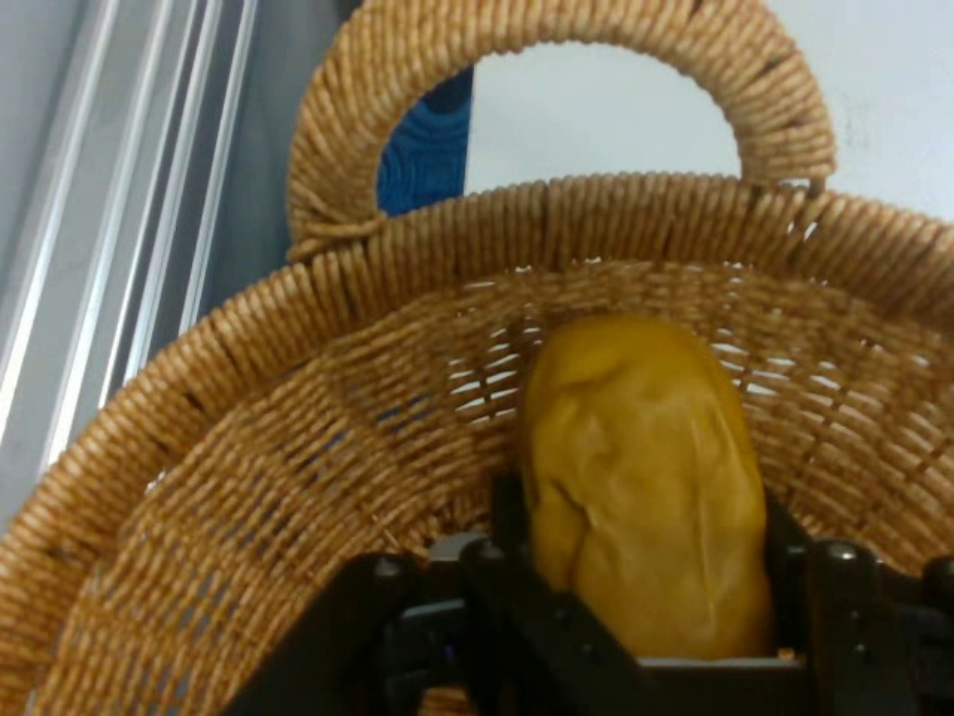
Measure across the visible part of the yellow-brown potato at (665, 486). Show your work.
True size: about 4.1 cm
Edges: (524, 497), (762, 479)
Size in the image = sqrt((762 - 524)^2 + (497 - 479)^2) = 239 px
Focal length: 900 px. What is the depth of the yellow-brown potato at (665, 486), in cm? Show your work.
Distance = focal length * true size / size in the image = 900 * 4.1 / 239 = 15.4 cm
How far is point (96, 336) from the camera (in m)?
0.35
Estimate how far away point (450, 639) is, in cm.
13.2
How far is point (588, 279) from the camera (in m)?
0.20
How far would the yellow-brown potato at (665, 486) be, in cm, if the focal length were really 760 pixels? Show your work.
Distance = focal length * true size / size in the image = 760 * 4.1 / 239 = 13.0 cm
